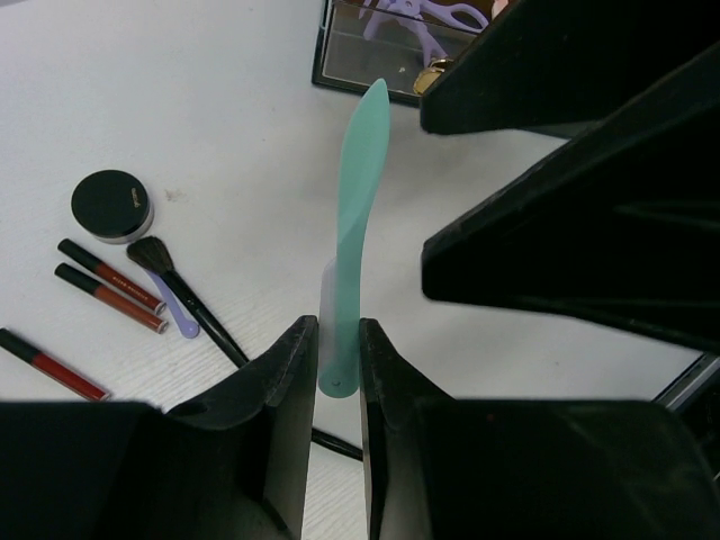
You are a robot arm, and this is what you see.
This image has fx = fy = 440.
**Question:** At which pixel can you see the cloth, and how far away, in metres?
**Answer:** not in view

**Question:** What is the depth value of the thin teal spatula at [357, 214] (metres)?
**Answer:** approximately 0.126 meters

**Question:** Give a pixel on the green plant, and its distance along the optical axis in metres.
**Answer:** not in view

